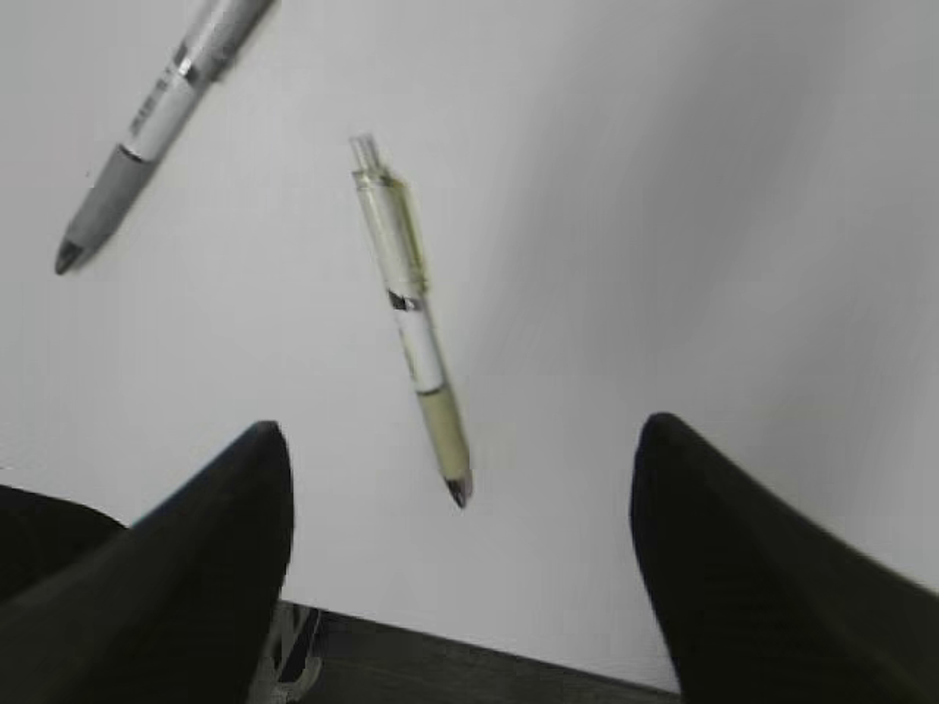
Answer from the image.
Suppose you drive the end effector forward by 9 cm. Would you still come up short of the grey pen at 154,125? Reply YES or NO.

YES

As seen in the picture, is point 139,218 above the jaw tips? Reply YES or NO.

YES.

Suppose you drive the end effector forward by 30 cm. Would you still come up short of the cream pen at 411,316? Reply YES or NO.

NO

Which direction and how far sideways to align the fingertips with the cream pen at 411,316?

1.7 cm to the left, more or less.

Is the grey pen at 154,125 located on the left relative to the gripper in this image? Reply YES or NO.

YES

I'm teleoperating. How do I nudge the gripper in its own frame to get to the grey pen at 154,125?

You'd move 9.7 cm to the left, 3.5 cm up and 14.2 cm forward.

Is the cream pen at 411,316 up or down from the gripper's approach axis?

It's down.

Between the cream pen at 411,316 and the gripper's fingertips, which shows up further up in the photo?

The cream pen at 411,316 is further up in the photo.

